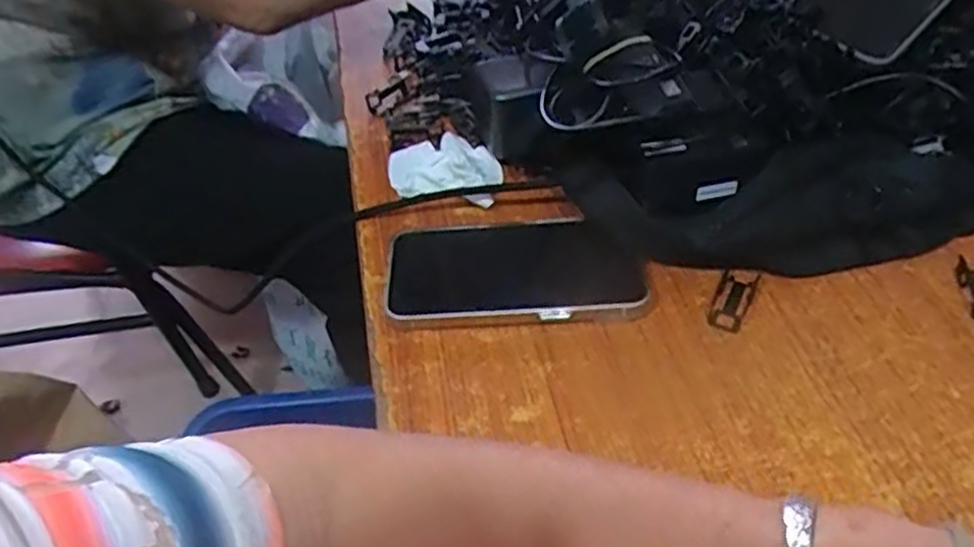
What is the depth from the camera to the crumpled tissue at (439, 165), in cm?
49.4
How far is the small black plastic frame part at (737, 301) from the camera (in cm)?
41.7
